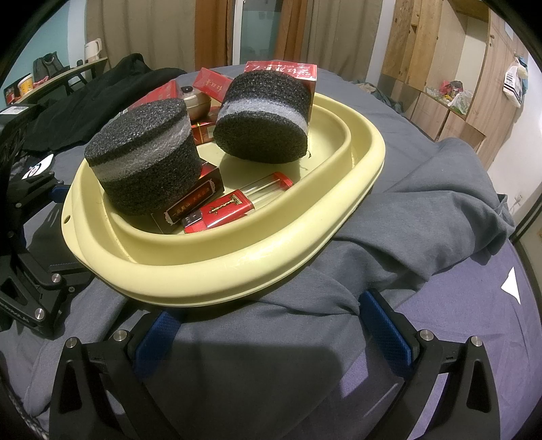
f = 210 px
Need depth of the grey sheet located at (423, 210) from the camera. 11.6 centimetres
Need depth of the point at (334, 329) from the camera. 9.4 centimetres
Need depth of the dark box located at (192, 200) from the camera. 11.5 centimetres
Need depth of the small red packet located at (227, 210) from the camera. 11.2 centimetres
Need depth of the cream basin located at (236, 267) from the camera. 7.1 centimetres
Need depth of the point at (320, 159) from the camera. 17.4 centimetres
